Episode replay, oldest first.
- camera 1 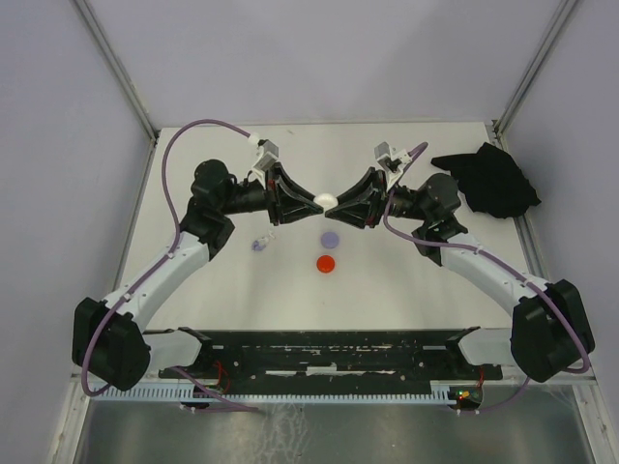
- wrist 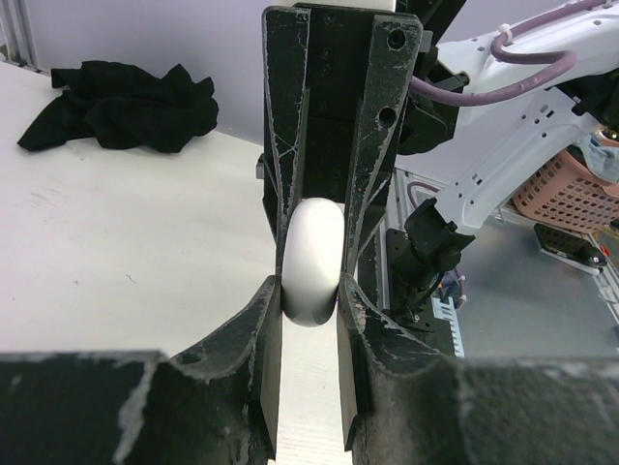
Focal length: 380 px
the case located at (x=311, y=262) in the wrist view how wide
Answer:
19 mm
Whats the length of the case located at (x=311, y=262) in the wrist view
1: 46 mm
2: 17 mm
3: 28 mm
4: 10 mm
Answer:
1
